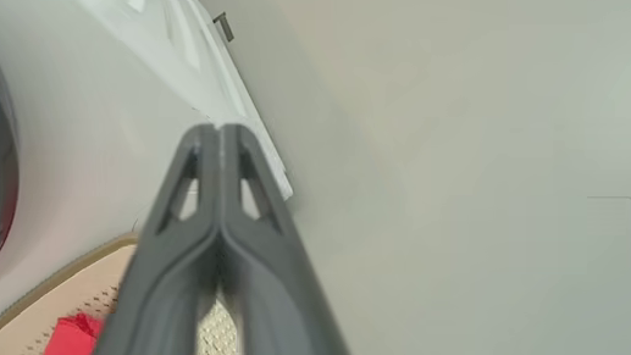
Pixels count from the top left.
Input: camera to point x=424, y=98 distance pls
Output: 0.681 metres
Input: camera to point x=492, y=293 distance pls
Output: 0.532 metres
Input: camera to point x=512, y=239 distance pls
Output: 0.549 metres
